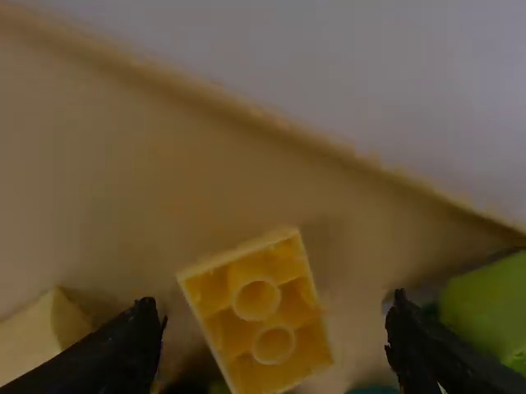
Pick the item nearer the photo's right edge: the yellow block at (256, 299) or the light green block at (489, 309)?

The light green block.

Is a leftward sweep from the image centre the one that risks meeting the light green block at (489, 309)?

No.

